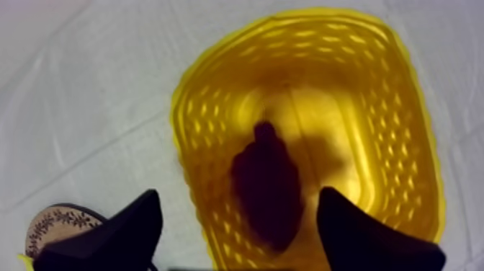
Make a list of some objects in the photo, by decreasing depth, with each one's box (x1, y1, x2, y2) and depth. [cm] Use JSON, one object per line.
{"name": "round wooden coaster", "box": [25, 204, 106, 259], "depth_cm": 32.3}
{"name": "yellow plastic basket", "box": [171, 8, 444, 270], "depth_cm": 27.7}
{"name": "dark purple grape bunch", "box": [231, 122, 304, 252], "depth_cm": 27.4}

